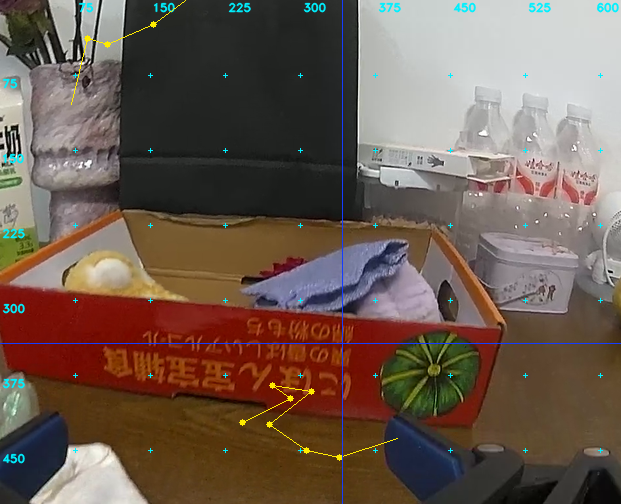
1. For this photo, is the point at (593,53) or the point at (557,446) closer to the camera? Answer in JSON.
{"value": "point at (557,446)"}
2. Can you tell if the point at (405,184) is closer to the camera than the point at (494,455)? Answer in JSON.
{"value": false}
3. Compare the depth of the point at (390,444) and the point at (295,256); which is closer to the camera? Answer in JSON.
{"value": "point at (390,444)"}
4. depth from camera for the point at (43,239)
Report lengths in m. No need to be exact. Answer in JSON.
{"value_m": 0.59}
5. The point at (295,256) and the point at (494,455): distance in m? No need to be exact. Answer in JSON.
{"value_m": 0.41}
